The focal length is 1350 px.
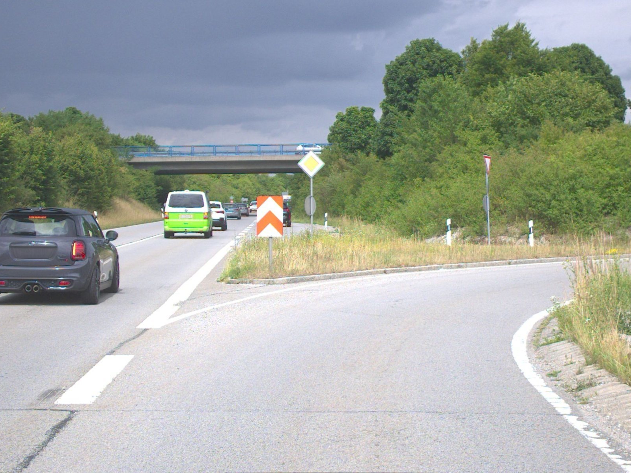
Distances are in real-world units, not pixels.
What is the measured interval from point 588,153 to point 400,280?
27.1m

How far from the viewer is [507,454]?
814cm

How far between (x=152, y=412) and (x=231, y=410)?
0.57 m

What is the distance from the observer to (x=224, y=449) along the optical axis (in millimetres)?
8296

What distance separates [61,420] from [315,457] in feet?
7.20

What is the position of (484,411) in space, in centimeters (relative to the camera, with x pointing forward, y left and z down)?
(987, -124, 127)

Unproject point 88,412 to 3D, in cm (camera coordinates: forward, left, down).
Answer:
(969, 162, 125)

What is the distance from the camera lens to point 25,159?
223ft

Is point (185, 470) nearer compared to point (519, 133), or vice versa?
point (185, 470)

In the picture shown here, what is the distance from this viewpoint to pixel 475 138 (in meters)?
63.9

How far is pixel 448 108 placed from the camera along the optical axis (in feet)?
213

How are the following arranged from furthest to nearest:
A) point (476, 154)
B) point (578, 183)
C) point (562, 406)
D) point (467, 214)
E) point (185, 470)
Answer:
point (476, 154), point (467, 214), point (578, 183), point (562, 406), point (185, 470)

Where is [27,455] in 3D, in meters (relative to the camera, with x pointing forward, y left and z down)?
(8.14, 1.73, 1.31)

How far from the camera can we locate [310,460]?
26.1 ft

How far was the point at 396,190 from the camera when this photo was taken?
74.6 meters

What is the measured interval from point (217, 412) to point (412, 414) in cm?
141

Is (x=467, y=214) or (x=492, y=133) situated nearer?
(x=467, y=214)

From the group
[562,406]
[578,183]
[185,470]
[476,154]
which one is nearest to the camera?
[185,470]

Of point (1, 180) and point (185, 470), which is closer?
point (185, 470)

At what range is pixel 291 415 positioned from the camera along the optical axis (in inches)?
375

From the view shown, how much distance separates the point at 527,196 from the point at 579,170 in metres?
2.23

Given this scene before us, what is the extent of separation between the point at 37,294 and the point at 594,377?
370 inches

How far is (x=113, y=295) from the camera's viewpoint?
21.3 meters
